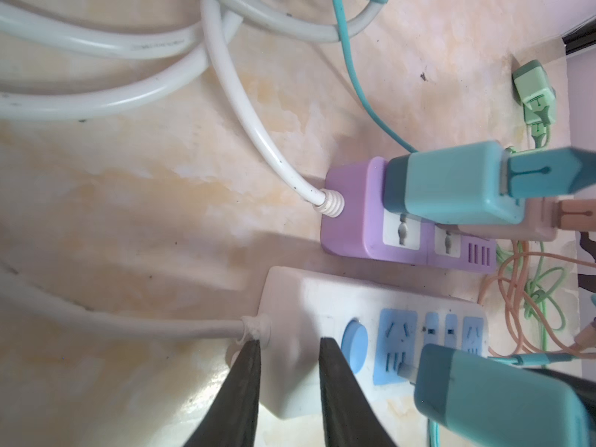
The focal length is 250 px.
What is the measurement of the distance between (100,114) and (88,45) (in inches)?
0.73

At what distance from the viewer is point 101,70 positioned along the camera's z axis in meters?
0.08

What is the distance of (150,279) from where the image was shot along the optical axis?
0.09 metres

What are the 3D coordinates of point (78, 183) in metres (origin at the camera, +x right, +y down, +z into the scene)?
(-0.074, -0.013, 0.081)

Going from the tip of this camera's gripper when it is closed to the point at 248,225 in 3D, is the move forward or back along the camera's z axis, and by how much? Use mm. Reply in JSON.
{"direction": "forward", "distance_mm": 21}

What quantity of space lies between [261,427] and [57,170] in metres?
0.13

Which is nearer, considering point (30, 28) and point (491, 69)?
point (30, 28)

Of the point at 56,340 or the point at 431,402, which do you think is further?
the point at 431,402

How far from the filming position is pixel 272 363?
0.333 ft

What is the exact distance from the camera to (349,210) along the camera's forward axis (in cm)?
12.7

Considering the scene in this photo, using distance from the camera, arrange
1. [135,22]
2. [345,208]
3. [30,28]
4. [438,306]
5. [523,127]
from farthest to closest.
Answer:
[523,127] > [438,306] > [345,208] > [135,22] > [30,28]

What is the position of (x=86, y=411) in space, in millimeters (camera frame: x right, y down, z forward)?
(-71, 59, 84)

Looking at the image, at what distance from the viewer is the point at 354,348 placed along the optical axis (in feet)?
0.37

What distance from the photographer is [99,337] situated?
8.5 centimetres

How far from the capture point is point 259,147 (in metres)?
0.10

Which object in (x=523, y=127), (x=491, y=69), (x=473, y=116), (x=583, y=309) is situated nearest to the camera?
(x=473, y=116)

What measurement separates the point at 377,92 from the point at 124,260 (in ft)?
0.58

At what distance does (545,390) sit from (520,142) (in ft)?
1.27

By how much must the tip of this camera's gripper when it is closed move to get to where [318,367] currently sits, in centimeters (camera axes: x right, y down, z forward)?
(1.3, 0.7, 0.7)

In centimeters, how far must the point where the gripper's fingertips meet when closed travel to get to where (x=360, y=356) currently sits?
3.7

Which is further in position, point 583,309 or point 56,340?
point 583,309

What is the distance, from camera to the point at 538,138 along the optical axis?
36.5cm

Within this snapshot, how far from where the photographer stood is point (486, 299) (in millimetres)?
273

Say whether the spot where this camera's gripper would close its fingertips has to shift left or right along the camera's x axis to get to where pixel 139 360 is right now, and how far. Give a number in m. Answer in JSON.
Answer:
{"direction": "left", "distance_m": 0.054}

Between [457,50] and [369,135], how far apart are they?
17.5cm

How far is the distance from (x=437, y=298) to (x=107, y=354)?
17.0 cm

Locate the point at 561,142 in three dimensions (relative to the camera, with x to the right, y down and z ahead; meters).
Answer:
(0.512, -0.149, 0.500)
